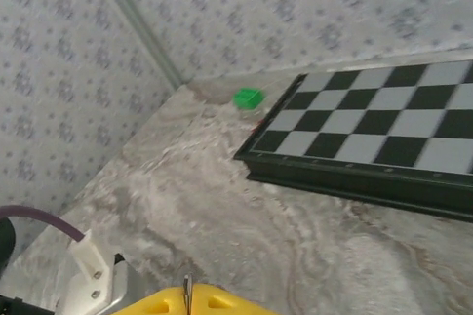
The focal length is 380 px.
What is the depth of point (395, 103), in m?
0.411
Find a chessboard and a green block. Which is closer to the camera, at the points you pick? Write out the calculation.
Chessboard: pixel (400, 137), depth ~ 37.2 cm
Green block: pixel (246, 98), depth ~ 65.6 cm
Compare the depths: 37.2 < 65.6
Closer: chessboard
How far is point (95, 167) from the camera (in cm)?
86.7
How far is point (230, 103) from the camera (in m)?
0.711
